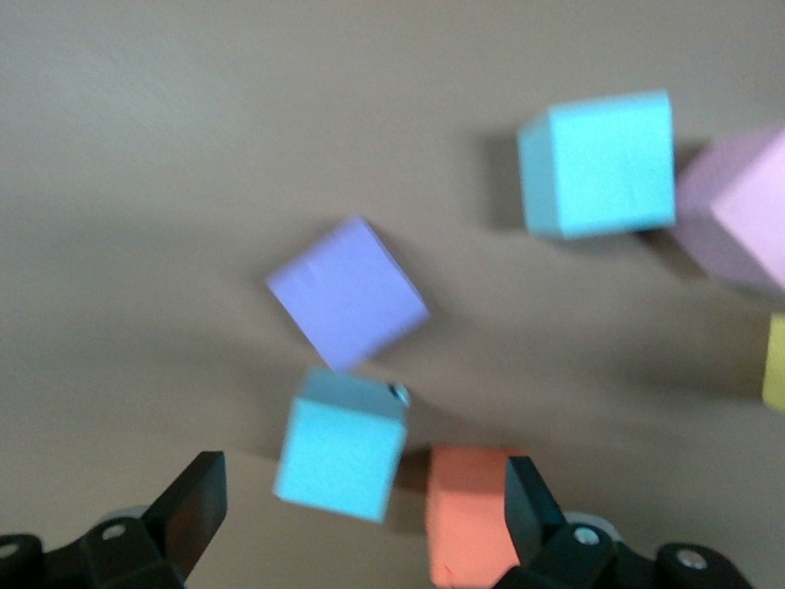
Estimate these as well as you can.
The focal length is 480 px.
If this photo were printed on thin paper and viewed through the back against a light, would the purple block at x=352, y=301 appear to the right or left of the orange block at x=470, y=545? right
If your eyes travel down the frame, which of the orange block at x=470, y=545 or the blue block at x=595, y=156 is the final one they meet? the orange block
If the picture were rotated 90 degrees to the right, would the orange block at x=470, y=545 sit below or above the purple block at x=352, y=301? below
